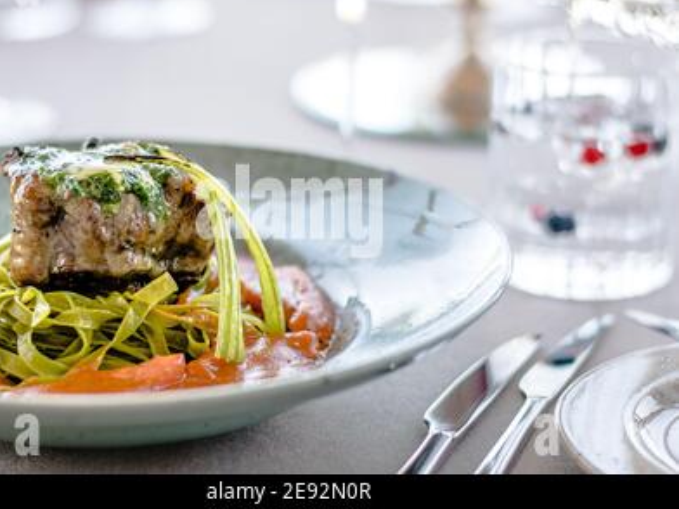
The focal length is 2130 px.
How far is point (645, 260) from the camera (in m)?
0.839
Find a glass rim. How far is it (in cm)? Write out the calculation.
Position in the image: (588, 47)
Endpoints: (496, 47), (671, 61)
Size in pixels = sqrt((671 - 496)^2 + (61 - 47)^2) = 176 px
Physical size: about 7.1 cm
Distance = focal length * physical size / size in pixels = 2130 * 7.1 / 176 = 85.9 cm
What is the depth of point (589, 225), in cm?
84.5
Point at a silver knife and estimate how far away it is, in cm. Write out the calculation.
Position in the image: (543, 390)
Endpoints: (484, 473), (603, 315)
Size in pixels = sqrt((603 - 484)^2 + (473 - 315)^2) = 198 px
Physical size: about 6.7 cm
Distance = focal length * physical size / size in pixels = 2130 * 6.7 / 198 = 72.1 cm
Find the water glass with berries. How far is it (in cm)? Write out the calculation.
Position in the image: (582, 163)
Endpoints: (565, 32), (600, 298)
Size in pixels = sqrt((600 - 565)^2 + (298 - 32)^2) = 268 px
Physical size: about 10.8 cm
Distance = focal length * physical size / size in pixels = 2130 * 10.8 / 268 = 85.8 cm
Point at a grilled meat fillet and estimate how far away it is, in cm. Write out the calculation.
Position in the image: (103, 219)
Endpoints: (12, 205), (210, 236)
Size in pixels = sqrt((210 - 12)^2 + (236 - 205)^2) = 200 px
Physical size: about 6.6 cm
Distance = focal length * physical size / size in pixels = 2130 * 6.6 / 200 = 70.3 cm
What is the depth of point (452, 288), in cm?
71.1
